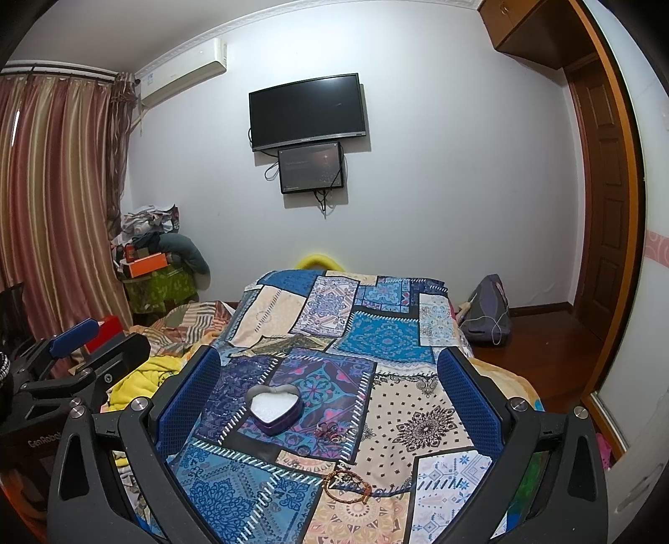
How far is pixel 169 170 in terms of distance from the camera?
1686mm

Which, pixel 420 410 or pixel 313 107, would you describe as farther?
pixel 313 107

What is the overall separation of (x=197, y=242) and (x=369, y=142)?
4.755ft

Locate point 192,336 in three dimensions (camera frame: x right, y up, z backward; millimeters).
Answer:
(-613, -272, -1045)

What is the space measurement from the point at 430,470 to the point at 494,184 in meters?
1.699

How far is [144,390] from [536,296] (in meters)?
2.364

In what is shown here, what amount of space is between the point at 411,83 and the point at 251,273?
5.713 ft

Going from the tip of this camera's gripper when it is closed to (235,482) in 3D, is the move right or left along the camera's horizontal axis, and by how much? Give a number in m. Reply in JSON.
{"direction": "left", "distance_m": 0.130}

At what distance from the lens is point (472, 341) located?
4.498 ft

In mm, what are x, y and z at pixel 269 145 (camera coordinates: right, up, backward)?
(-364, 832, -1463)

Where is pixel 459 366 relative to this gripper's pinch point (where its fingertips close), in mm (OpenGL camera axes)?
(55, -1, 35)

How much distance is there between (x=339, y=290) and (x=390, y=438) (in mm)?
643

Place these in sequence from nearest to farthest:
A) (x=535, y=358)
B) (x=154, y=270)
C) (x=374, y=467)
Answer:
(x=374, y=467)
(x=535, y=358)
(x=154, y=270)

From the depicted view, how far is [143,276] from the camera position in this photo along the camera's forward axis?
1.457m

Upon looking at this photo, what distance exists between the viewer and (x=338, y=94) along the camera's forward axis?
129.2cm

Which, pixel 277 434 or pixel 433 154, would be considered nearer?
pixel 277 434

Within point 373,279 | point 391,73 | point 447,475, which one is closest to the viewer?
point 447,475

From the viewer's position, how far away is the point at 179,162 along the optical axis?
1.657 m

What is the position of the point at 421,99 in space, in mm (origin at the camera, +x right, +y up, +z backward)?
(603, 1123, -1270)

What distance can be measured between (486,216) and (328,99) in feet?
4.101

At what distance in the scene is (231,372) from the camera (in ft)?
1.688

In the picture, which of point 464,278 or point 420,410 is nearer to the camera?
point 420,410

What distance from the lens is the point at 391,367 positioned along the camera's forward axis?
52.6 cm

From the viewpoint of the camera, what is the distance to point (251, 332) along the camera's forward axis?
77.2 centimetres

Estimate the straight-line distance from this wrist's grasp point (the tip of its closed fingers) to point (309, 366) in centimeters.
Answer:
42.0

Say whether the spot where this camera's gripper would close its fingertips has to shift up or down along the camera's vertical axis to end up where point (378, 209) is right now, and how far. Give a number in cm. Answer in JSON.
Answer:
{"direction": "up", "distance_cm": 46.1}

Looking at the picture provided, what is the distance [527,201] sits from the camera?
1325 mm
